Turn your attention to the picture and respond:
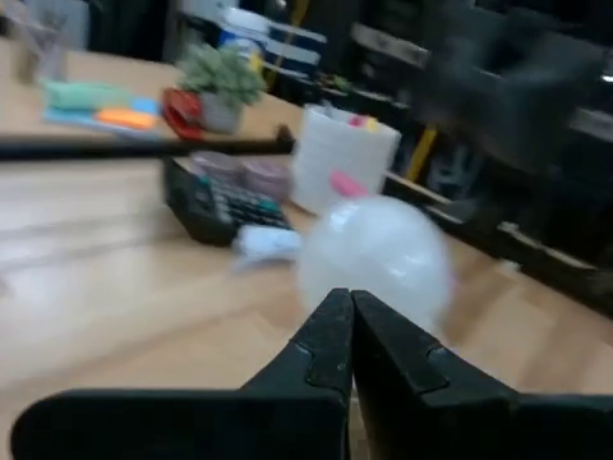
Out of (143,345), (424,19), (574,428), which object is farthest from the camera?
(143,345)

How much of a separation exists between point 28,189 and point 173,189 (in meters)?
0.144

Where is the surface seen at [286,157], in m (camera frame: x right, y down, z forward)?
(-0.035, -0.127, 0.731)

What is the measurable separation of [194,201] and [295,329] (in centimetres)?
16.8

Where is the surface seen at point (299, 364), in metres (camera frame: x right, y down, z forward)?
(-0.001, 0.021, 0.064)

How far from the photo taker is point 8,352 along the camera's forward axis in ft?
0.744

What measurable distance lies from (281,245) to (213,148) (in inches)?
13.01

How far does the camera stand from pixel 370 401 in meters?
0.080

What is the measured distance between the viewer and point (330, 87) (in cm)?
226.5

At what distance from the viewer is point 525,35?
194 mm

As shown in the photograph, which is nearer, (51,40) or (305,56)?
(51,40)

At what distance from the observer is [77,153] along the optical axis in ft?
1.613

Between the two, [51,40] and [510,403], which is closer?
[510,403]

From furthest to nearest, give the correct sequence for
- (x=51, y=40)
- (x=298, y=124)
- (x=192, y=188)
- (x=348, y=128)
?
(x=298, y=124) > (x=51, y=40) > (x=348, y=128) > (x=192, y=188)

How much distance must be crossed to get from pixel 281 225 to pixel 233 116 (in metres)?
0.355

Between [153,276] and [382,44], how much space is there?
23.4 centimetres

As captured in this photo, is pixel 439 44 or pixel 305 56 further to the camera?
pixel 305 56

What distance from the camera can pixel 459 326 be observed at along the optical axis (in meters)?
0.382

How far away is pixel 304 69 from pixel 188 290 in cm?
242.3

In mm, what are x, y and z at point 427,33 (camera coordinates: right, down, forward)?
(60, -97, 206)

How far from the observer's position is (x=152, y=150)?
56.9cm

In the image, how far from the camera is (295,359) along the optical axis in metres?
0.066

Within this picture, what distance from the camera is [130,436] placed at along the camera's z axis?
0.035 meters
